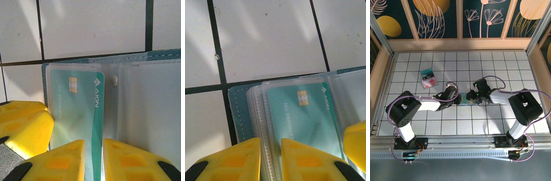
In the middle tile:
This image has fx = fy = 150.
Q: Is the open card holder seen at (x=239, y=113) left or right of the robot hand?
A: From what I can see, left.
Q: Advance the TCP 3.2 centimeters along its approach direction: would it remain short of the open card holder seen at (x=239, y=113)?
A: Nope.
